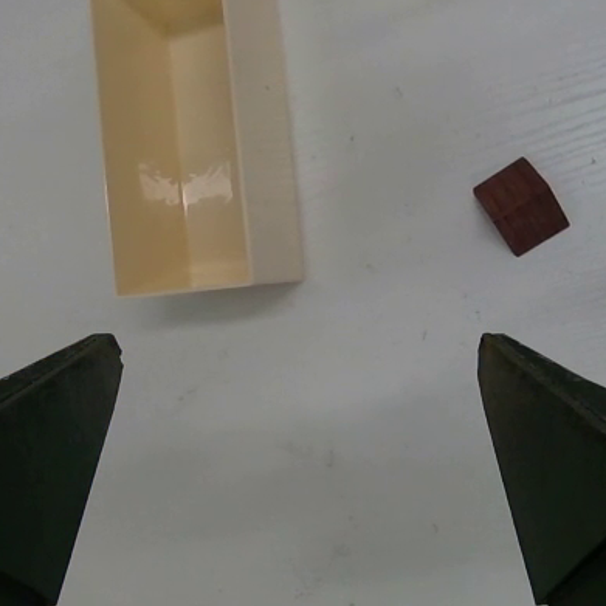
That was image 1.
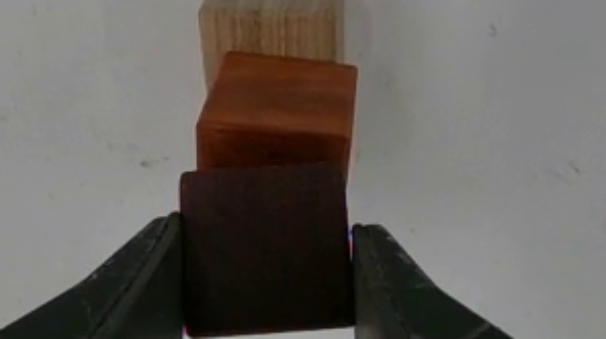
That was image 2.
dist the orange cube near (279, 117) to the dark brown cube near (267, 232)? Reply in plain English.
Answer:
I'd say 2.2 cm.
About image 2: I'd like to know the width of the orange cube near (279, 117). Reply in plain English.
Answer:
About 2.9 cm.
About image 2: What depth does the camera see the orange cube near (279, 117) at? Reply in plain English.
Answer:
Looks like 15.2 cm.
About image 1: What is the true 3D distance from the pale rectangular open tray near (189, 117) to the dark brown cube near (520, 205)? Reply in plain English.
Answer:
It comes to 19.2 cm.
